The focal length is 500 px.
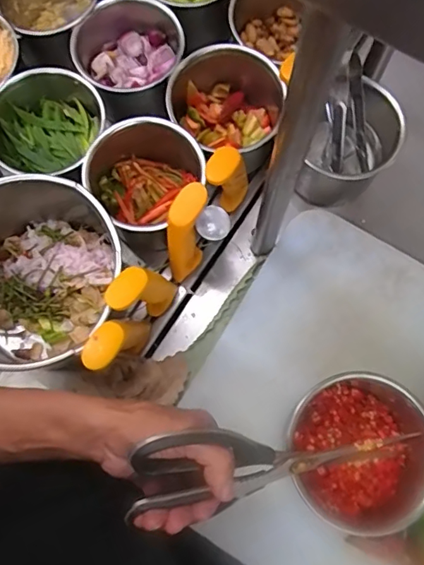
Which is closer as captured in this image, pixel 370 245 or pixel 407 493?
pixel 407 493

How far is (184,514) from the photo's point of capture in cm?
36.9

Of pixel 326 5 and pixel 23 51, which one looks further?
pixel 23 51

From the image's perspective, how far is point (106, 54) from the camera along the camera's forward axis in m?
0.570

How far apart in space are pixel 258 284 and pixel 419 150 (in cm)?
23.7

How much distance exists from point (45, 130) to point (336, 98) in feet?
1.053

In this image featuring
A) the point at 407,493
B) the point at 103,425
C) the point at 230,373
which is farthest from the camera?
the point at 230,373

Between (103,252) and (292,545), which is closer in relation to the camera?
(292,545)

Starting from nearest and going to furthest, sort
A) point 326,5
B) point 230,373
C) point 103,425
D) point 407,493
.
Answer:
point 326,5, point 103,425, point 407,493, point 230,373

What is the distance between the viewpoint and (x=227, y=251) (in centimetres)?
56.2

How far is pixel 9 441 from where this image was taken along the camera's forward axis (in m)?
0.368

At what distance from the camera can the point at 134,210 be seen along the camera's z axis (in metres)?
0.547

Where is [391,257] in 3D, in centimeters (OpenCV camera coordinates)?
(19.1, -2.6, 52.9)

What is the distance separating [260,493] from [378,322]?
207 millimetres

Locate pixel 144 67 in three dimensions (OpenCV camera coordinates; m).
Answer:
(-0.079, -0.251, 0.583)

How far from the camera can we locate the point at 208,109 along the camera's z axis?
1.899ft

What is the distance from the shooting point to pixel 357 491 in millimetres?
438

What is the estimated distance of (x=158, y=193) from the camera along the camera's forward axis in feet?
1.826

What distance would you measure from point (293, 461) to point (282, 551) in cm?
14.4

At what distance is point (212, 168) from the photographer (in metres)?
0.448

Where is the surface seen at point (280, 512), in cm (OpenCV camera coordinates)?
(6.5, 21.8, 47.3)

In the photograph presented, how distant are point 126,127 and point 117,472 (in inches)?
12.87

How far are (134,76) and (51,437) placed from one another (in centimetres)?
41.4
